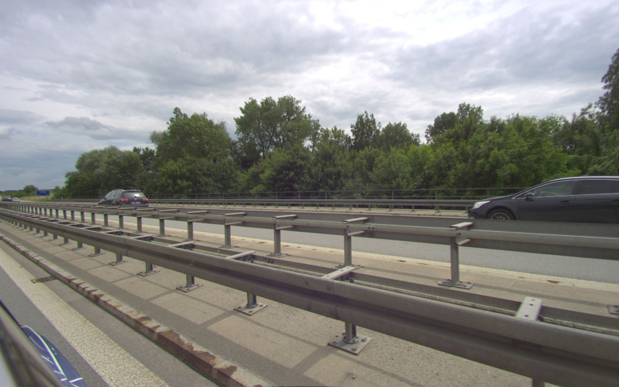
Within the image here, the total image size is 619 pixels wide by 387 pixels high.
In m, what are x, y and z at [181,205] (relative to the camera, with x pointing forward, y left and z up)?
(7.77, 2.98, -0.32)

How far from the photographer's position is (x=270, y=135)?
3031 inches

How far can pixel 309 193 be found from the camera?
107ft

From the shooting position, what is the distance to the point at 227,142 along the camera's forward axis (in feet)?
224

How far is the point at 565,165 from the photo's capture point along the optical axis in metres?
23.2

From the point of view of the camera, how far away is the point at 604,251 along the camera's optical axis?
2.83m

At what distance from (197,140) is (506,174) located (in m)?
53.0

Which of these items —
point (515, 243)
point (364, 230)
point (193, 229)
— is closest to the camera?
point (515, 243)

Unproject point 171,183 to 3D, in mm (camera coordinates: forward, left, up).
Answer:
(53523, 22192, 1443)

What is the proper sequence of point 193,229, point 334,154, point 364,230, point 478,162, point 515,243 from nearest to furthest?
point 515,243 → point 364,230 → point 193,229 → point 478,162 → point 334,154

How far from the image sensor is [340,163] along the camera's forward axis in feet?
107

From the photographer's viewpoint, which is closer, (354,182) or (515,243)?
(515,243)

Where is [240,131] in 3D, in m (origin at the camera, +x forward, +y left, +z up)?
(79.12, 15.66, 14.68)

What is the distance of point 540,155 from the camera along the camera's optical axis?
76.4 feet

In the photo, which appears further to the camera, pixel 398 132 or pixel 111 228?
pixel 398 132

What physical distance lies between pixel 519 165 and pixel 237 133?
213 feet

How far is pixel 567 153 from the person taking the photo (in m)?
22.7

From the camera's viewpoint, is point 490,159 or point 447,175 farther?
point 447,175

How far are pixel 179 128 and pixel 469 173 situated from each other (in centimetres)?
5541

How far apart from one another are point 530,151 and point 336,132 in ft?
96.6

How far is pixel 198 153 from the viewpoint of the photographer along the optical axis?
76174 mm

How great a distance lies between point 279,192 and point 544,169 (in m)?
23.9

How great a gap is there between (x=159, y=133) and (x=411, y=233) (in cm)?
8014
